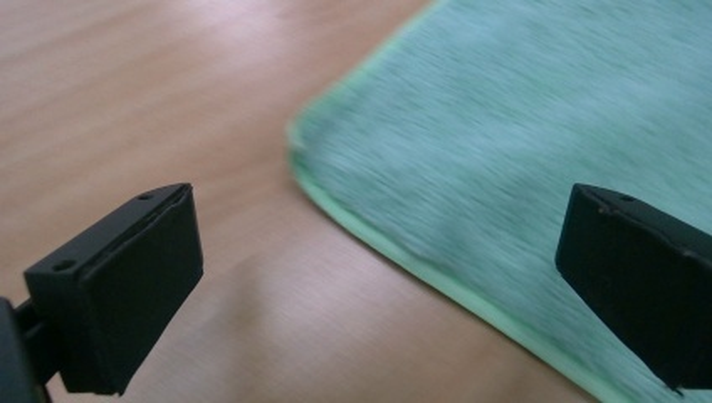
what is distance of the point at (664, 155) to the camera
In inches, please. Roughly 5.2 in from the viewpoint.
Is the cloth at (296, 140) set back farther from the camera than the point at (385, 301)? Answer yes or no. yes
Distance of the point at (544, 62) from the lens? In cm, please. Maybe 15.4 cm.
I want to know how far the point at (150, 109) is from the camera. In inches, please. Roughly 5.7 in.
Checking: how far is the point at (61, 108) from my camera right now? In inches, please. Roughly 5.7 in from the viewpoint.
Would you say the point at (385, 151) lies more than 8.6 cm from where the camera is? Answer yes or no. yes
